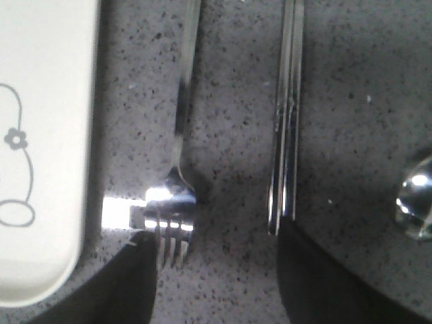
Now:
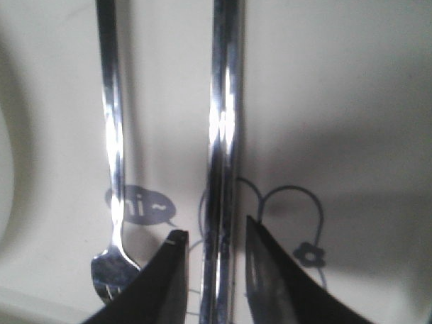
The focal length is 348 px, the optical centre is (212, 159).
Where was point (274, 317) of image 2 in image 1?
on the gripper
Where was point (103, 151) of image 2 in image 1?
out of view
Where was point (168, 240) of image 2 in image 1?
on the gripper
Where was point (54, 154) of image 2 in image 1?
out of view
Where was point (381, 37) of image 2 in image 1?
out of view
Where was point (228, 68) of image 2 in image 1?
out of view
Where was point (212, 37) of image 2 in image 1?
out of view
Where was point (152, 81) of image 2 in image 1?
out of view
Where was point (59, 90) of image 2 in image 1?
out of view
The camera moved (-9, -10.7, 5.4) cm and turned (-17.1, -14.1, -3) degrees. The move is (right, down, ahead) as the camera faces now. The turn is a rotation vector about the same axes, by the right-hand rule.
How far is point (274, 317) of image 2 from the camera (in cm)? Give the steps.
Match in image 1: it moves with the camera, so can't triangulate
Depth by eye ≈ 7.6 cm
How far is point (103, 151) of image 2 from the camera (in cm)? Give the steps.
Match in image 1: out of view, so can't triangulate
Depth by eye ≈ 14.4 cm
